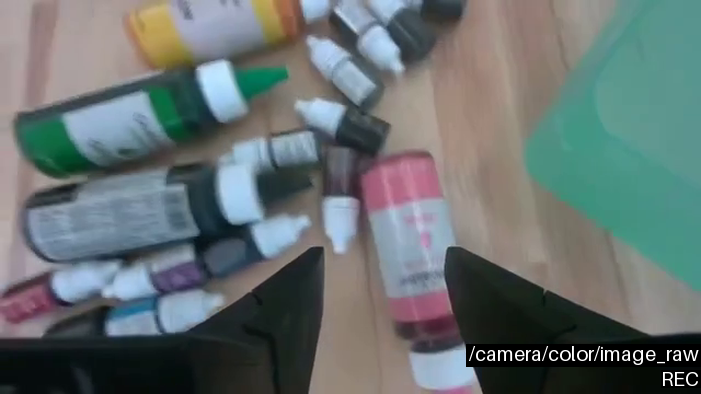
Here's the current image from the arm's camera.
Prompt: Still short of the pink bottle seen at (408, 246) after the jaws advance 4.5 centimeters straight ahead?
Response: No.

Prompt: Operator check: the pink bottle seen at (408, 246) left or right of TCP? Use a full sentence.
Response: The side of the gripper that the pink bottle seen at (408, 246) is on is the right.

